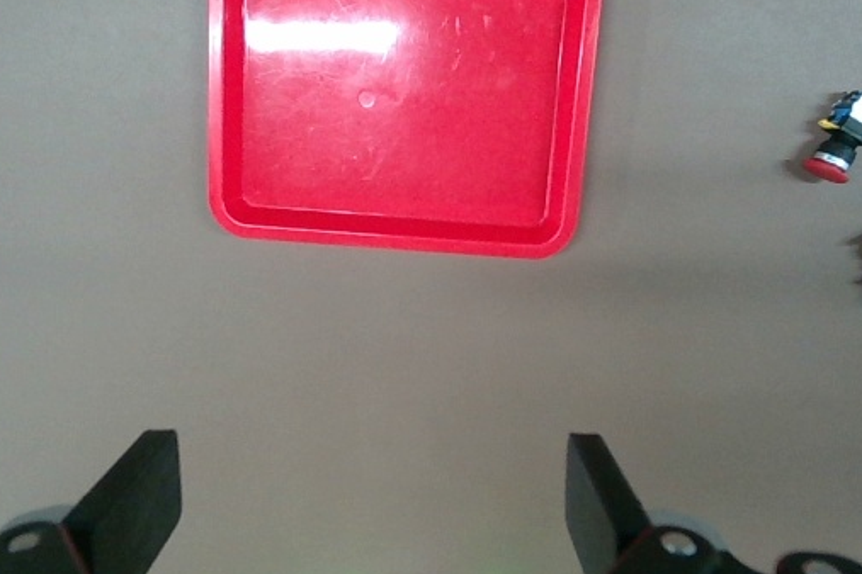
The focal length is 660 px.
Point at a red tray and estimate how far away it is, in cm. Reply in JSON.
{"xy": [400, 85], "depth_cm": 59.8}
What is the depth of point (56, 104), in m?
0.616
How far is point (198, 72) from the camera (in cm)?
60.4
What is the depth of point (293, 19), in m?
0.590
